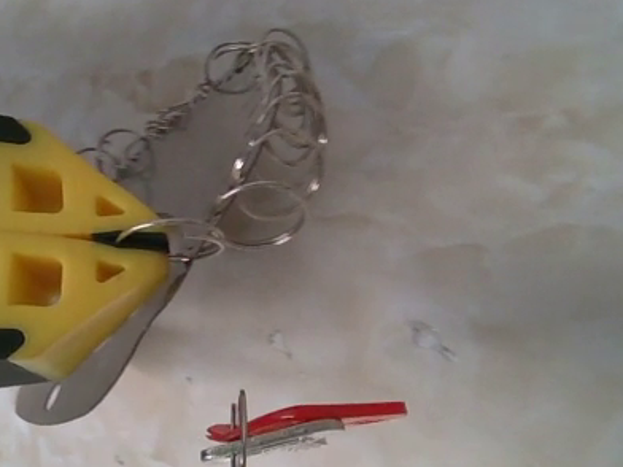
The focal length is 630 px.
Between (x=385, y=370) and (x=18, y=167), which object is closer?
(x=18, y=167)

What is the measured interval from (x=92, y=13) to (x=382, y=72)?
17.6 cm

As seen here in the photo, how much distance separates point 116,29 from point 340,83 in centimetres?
13.7

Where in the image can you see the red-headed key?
(326,412)

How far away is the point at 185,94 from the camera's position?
26.6 centimetres

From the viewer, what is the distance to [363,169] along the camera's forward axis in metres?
0.213

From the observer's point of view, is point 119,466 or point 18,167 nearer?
point 18,167

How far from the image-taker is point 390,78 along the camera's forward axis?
21.7 centimetres

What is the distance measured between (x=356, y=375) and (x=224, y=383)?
0.051 meters

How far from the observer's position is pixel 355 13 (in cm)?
23.2

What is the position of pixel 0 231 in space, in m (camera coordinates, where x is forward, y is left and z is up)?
(0.116, 0.060, 0.001)

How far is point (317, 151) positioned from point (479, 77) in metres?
0.057

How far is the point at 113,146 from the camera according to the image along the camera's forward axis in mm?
282

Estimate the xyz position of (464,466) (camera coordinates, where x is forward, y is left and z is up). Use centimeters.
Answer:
(17.3, -4.2, -6.4)

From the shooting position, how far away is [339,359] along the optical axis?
0.199 m

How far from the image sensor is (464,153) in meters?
0.197

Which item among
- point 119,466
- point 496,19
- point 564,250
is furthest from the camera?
point 119,466

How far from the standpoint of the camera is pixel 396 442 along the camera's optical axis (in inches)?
7.22

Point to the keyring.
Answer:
(270,127)
